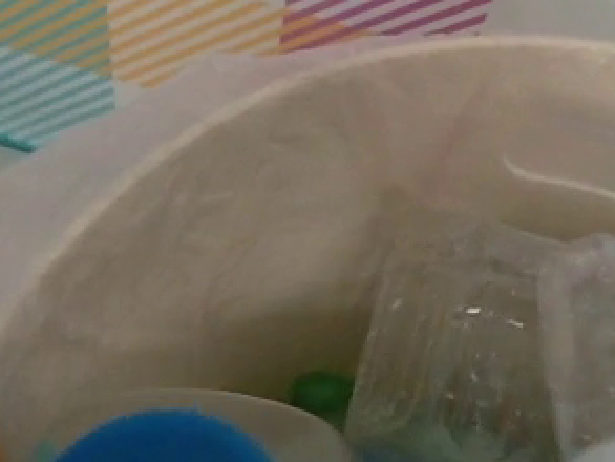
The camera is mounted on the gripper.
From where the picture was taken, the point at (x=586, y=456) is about 17.5 cm away.
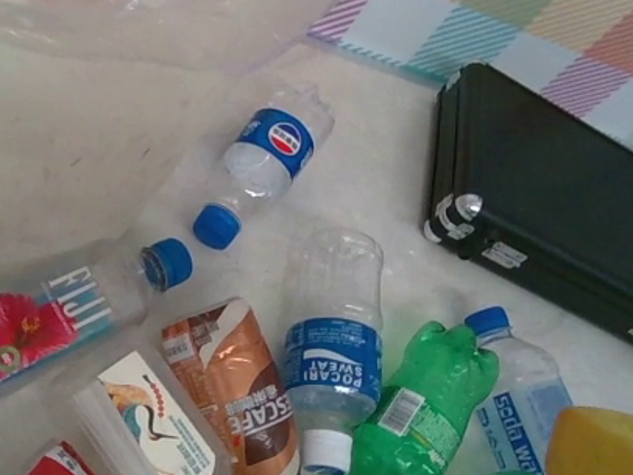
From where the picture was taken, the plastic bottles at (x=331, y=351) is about 38.8 cm away.
